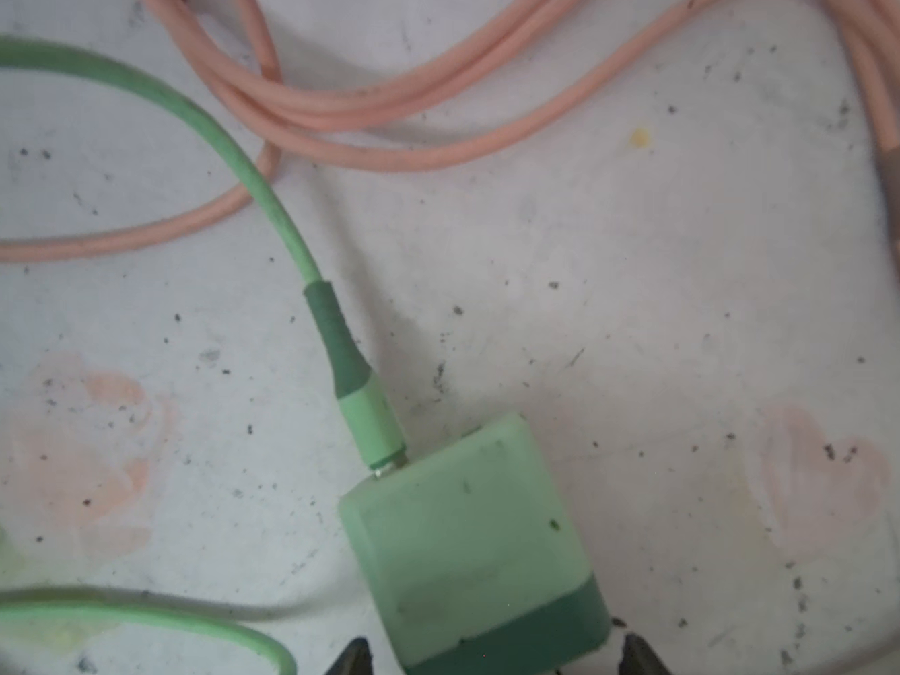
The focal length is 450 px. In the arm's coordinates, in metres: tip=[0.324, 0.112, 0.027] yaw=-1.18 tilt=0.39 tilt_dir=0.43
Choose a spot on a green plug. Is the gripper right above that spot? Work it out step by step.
Green plug: pixel (470, 558)
Spot straight below the gripper: (490, 663)
Offset right in the picture ≈ -0.003 m
Offset up in the picture ≈ 0.023 m
Picture right, in the arm's axes = (cos(yaw), sin(yaw)) = (cos(-1.18), sin(-1.18)) = (0.381, -0.925)
Picture up, in the arm's axes = (-sin(yaw), cos(yaw)) = (0.925, 0.381)
Move = offset right × picture right + offset up × picture up = -0.003 × (0.381, -0.925) + 0.023 × (0.925, 0.381) = (0.020, 0.012) m
New position = tip + move = (0.324, 0.112) + (0.020, 0.012) = (0.344, 0.124) m
Length of the move = √(0.020² + 0.012²) = 0.023 m
Lined up (within 0.02 m)? 0.023 ≥ 0.02, so no
